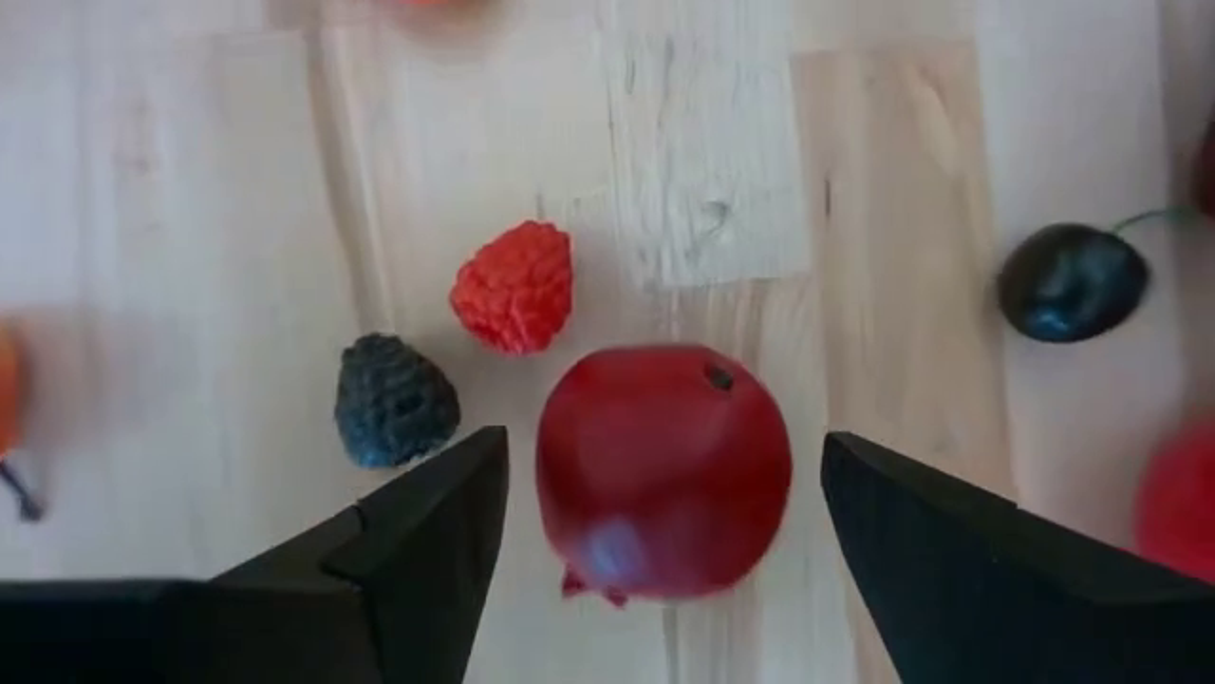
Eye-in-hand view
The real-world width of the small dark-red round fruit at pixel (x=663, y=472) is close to 4.3 centimetres.
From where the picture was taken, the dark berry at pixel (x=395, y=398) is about 11.7 centimetres away.
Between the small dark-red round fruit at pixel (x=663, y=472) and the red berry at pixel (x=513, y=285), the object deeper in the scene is the red berry.
